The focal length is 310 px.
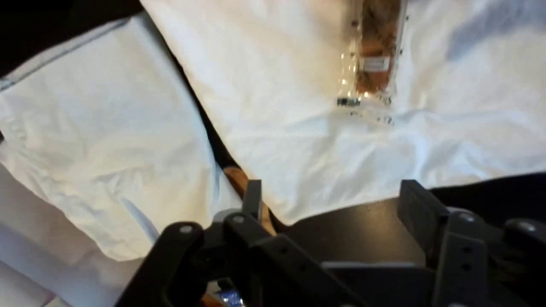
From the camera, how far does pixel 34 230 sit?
1418mm

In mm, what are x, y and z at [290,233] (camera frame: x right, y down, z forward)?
(21, 102, 406)

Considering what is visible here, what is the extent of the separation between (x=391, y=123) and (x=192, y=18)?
184mm

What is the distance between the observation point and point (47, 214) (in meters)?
1.48

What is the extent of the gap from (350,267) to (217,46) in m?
0.21

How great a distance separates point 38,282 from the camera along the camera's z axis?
1.28 meters

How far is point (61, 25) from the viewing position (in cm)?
28.8

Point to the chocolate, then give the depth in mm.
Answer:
(375, 55), 226 mm

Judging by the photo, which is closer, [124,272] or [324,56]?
[324,56]

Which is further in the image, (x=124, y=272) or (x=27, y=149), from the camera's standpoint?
(x=124, y=272)

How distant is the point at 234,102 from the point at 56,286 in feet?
4.95

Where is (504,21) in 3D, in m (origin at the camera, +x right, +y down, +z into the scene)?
(0.144, -0.084, 0.196)

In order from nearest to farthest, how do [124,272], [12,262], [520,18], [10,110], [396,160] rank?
[520,18] → [396,160] → [10,110] → [12,262] → [124,272]

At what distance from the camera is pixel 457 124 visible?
0.26 metres

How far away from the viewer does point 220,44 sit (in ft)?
0.83

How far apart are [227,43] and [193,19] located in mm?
31

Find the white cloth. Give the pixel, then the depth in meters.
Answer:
(277, 107), 0.282 meters

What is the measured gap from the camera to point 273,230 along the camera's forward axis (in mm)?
394

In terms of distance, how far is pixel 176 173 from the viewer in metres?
0.34
